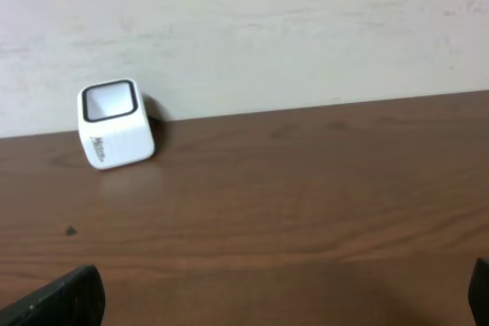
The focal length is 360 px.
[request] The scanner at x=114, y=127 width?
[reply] 8.7cm
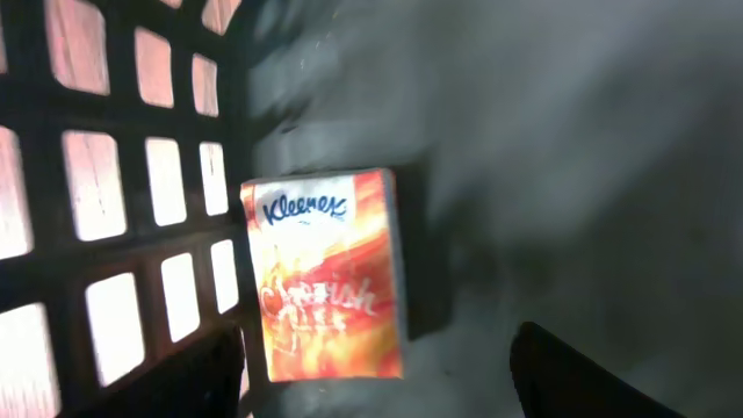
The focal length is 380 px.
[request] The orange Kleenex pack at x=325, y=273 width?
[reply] 4.9cm
